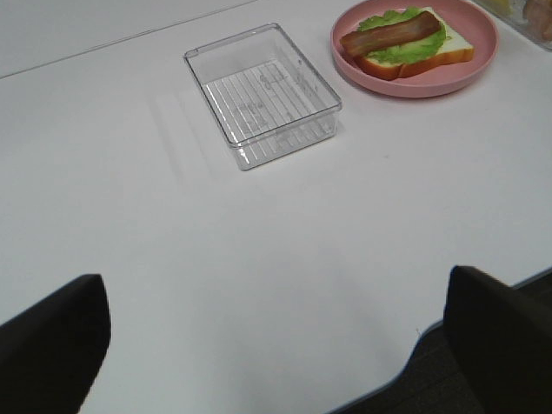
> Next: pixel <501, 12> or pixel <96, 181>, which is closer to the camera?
pixel <96, 181>
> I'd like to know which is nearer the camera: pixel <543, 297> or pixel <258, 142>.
pixel <543, 297>
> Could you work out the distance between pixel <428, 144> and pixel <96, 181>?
about 379 millimeters
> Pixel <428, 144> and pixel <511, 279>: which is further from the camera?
pixel <428, 144>
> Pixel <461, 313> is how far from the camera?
about 114 millimeters
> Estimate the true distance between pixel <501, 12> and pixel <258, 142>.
about 422 millimeters
